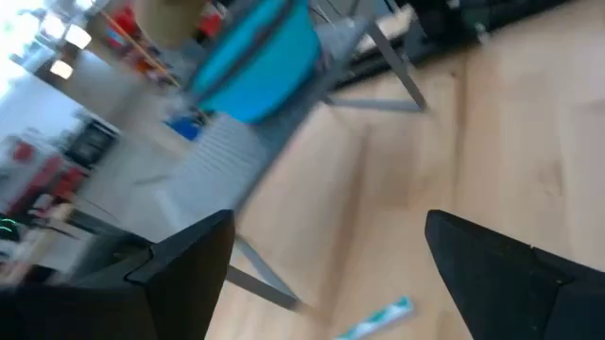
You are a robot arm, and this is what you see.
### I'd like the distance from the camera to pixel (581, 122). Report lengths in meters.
0.282 m

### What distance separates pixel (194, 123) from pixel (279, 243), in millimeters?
3518 mm

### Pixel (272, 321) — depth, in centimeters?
38.5 cm

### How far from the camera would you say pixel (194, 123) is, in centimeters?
366.0 cm

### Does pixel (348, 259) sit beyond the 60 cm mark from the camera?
no

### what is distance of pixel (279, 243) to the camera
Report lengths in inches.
18.2 in

